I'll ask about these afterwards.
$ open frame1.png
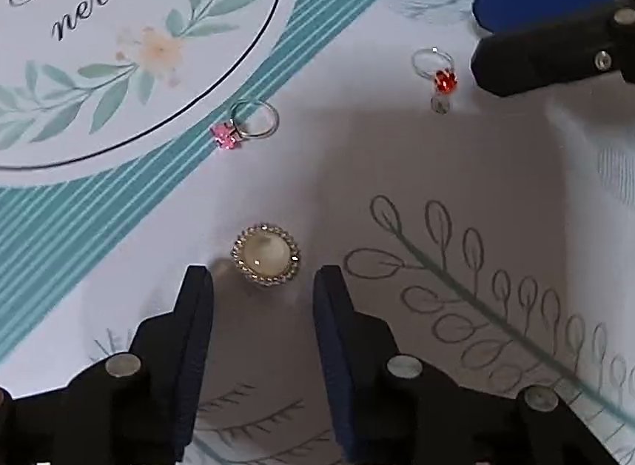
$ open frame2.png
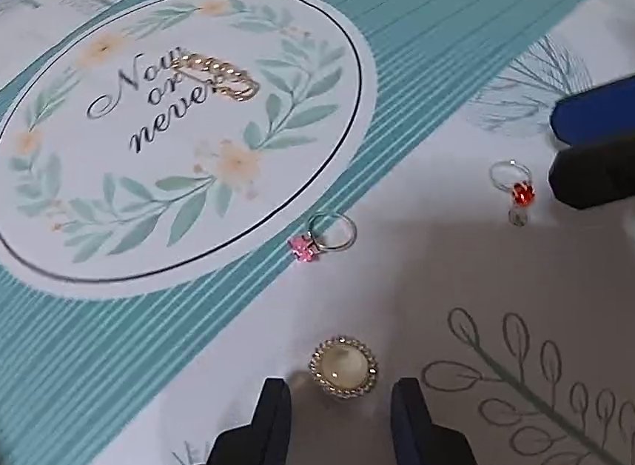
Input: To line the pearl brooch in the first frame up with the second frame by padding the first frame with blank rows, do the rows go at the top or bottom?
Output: top
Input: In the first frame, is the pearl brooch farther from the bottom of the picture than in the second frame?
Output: yes
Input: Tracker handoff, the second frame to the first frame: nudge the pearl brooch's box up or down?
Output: up
